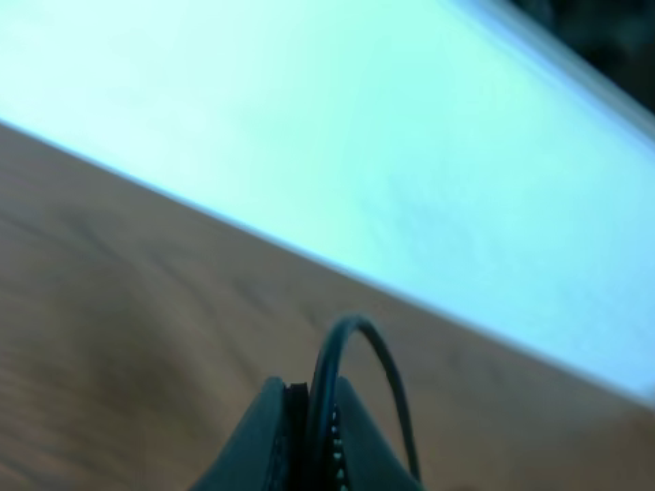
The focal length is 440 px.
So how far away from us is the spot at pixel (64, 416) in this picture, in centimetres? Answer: I'd say 33.4 centimetres.
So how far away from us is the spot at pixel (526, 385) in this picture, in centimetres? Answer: I'd say 72.4 centimetres.
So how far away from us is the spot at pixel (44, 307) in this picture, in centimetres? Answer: I'd say 37.8 centimetres.
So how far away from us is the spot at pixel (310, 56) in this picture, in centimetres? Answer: I'd say 45.6 centimetres.
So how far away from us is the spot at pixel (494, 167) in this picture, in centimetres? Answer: I'd say 55.3 centimetres.
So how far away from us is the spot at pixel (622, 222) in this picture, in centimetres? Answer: I'd say 62.1 centimetres.
